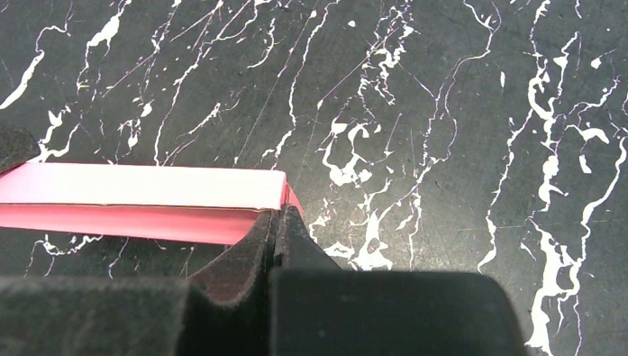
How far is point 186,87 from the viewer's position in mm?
251

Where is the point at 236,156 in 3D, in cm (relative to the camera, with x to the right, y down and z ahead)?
(-4.8, -1.3, 24.0)

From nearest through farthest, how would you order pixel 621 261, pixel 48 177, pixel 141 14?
pixel 48 177 → pixel 621 261 → pixel 141 14

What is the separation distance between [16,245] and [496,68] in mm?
318

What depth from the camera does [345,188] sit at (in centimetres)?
23.4

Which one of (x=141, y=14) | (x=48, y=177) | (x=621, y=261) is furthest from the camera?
(x=141, y=14)

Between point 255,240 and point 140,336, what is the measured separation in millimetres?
74

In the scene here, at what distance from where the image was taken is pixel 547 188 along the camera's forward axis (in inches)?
9.13

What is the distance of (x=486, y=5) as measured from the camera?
0.849 feet

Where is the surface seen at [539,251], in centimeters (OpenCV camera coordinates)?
(12.7, 4.2, 22.4)

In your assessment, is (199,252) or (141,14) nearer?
(199,252)

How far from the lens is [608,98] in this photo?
9.57 inches

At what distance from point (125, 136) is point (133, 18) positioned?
0.284ft

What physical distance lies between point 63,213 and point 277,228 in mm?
104

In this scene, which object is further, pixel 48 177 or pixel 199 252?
pixel 199 252

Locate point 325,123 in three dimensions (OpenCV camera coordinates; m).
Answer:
(0.007, -0.034, 0.243)

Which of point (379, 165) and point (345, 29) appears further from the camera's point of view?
point (345, 29)

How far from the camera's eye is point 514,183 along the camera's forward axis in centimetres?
23.3

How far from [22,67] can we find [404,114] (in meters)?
0.260

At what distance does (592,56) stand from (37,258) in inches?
14.40

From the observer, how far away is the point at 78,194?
14.8cm

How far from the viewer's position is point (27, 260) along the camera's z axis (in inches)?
9.01

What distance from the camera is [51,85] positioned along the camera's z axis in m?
0.254
